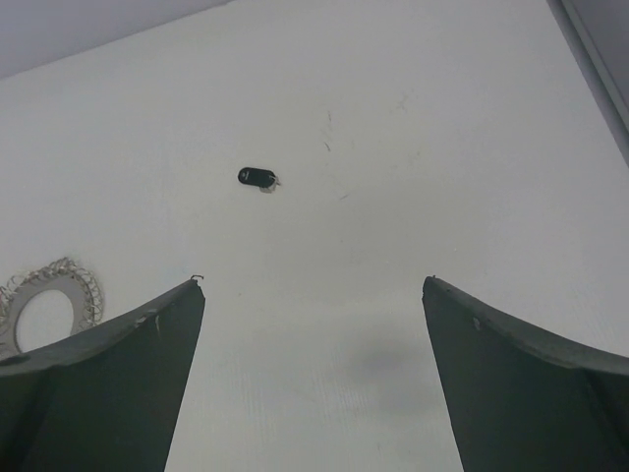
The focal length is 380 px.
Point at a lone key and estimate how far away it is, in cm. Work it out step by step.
Location: (258, 176)
Edges: (237, 177), (278, 182)
Span in pixels = sqrt((278 - 237)^2 + (182 - 177)^2) = 41 px
True span ≈ 5.2 cm
Distance = focal length * true span / span in pixels = 380 * 5.2 / 41 = 48.2 cm
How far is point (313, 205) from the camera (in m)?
0.439
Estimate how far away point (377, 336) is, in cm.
38.1
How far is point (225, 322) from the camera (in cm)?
42.0
